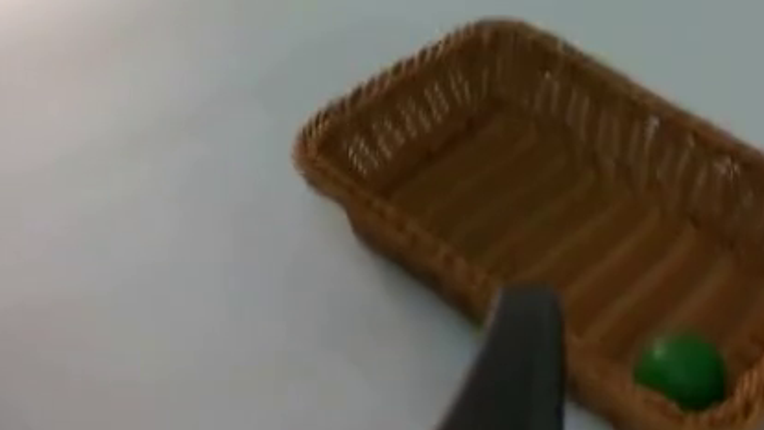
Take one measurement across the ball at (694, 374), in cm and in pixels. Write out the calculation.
Actual size: about 3.9 cm
Edges: (648, 348), (725, 392)
Apparent size = sqrt((725 - 648)^2 + (392 - 348)^2) = 89 px
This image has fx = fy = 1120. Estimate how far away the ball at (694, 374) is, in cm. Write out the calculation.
Distance = focal length * actual size / apparent size = 1120 * 3.9 / 89 = 49.1 cm
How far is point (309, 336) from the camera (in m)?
0.595
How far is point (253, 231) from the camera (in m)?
0.656
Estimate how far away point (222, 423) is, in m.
0.551
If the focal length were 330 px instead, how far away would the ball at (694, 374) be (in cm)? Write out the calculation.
Distance = focal length * actual size / apparent size = 330 * 3.9 / 89 = 14.5 cm
